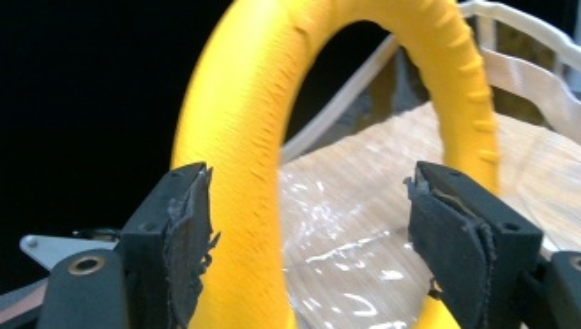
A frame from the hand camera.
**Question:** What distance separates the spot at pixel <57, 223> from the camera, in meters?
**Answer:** I'd say 1.108 meters.

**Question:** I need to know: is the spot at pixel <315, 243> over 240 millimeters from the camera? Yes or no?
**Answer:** Yes

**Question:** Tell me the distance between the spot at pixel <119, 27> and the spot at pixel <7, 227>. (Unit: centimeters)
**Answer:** Close to 64.8 centimeters.

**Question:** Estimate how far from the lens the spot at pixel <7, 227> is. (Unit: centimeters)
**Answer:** Close to 105.5 centimeters.

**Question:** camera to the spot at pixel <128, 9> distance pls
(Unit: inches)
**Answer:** Around 37.5 inches.

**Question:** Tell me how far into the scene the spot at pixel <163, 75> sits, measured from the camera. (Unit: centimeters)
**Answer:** Depth: 105.2 centimeters.

